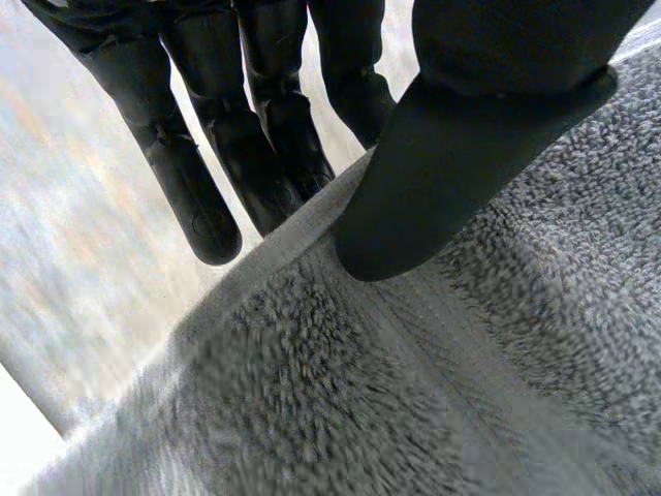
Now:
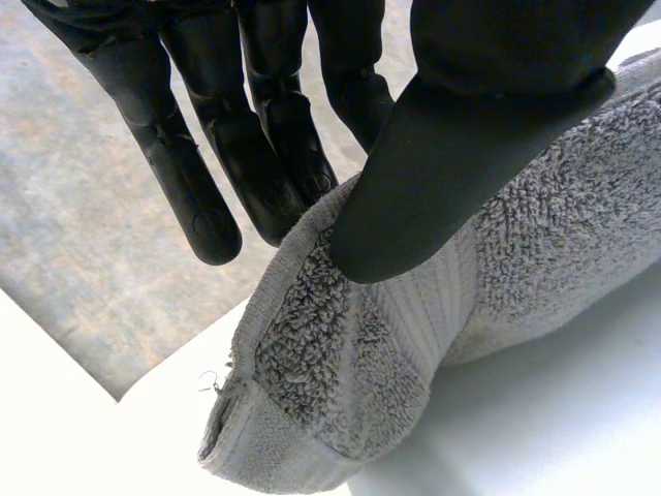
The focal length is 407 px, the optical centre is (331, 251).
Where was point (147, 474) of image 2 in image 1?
out of view
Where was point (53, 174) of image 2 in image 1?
[102, 289]
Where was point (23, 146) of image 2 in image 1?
[76, 262]
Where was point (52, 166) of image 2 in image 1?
[102, 281]
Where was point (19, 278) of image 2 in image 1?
[59, 397]
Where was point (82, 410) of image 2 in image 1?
out of view
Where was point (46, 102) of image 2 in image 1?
[103, 218]
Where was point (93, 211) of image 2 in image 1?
[139, 326]
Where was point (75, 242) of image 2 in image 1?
[119, 359]
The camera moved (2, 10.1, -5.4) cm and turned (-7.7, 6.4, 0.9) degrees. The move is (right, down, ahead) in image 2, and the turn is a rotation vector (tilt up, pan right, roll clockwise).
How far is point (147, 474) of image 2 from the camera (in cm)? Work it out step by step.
Same point in image 1: out of view, so can't triangulate
Depth by eye ≈ 42.8 cm
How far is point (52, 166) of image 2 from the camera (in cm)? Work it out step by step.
Same point in image 1: (102, 281)
Lens distortion: small
Without the rotation = (102, 281) rotated by (7.7, -6.4, -0.9) degrees = (38, 231)
Parallax in y = 231 - 166 = 65 px
Pixels from centre = 231 - 251 = -20 px
Depth = (focal length × move down - pixels from centre × move ahead) / parallax = (407 × 10.1 - (-20) × (-5.4)) / 65 = (4110.7 - 108) / 65 = 4002.7 / 65 = 61.6 cm
